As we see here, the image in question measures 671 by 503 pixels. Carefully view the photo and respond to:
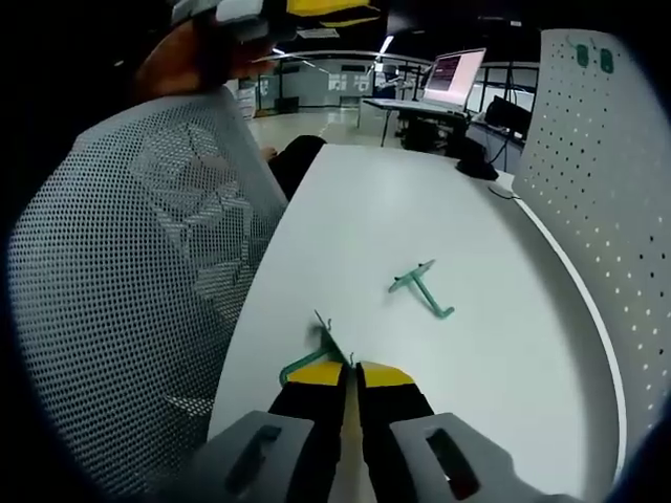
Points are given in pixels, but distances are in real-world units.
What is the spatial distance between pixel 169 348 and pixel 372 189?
287mm

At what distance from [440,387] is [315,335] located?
8.7 cm

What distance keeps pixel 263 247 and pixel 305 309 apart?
95 mm

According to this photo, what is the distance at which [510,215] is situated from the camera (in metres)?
0.276

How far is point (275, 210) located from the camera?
244 millimetres

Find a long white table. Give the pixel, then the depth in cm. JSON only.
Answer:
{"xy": [377, 210], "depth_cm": 25.0}

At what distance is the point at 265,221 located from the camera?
22.4cm

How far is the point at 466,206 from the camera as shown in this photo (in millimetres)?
277

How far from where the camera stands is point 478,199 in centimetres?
30.2

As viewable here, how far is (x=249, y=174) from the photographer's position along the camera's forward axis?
8.08 inches

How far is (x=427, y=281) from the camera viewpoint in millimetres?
174

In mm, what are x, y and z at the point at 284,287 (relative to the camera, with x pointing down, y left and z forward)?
(23, 48, 163)

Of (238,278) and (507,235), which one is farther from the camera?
(507,235)

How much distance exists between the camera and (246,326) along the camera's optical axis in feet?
0.446

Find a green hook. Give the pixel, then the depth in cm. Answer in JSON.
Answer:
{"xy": [327, 344], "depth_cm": 13.2}

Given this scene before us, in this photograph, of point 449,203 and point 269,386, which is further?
point 449,203

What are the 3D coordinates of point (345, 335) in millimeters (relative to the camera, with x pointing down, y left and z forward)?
(51, 2, 137)

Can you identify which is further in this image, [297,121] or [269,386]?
[297,121]

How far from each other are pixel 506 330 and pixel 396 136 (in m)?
4.057
